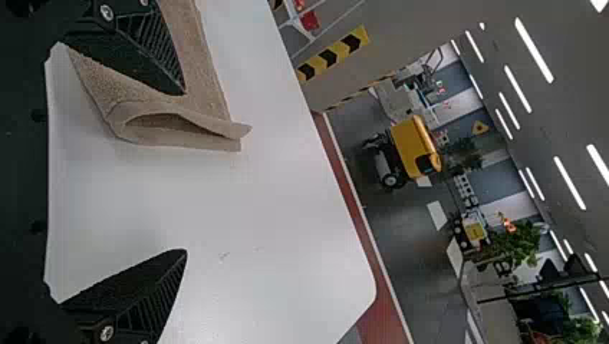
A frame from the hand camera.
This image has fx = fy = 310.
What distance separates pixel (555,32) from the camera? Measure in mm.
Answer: About 4286 mm.
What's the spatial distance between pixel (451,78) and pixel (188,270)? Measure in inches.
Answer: Around 528 in, point to point.
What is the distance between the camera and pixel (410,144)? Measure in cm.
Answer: 390 cm or so.
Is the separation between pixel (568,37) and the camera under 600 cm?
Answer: yes
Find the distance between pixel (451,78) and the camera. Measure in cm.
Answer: Maybe 1189 cm.
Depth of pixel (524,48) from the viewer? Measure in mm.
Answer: About 5660 mm from the camera.
